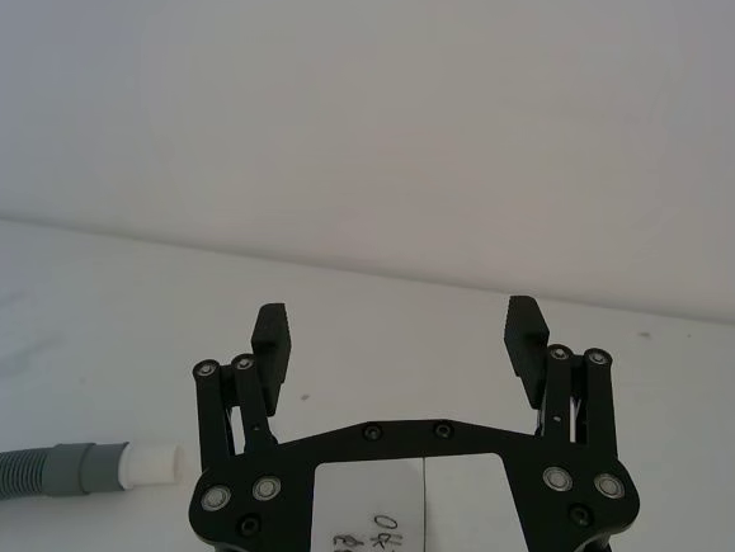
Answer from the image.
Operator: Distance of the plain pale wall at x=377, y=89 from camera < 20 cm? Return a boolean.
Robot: false
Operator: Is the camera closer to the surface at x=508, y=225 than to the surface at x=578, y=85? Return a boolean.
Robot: false
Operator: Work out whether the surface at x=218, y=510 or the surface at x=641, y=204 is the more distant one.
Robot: the surface at x=641, y=204
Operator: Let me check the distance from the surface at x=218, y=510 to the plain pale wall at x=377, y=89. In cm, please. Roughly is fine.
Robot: 37 cm
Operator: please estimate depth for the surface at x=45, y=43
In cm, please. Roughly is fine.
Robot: 44 cm
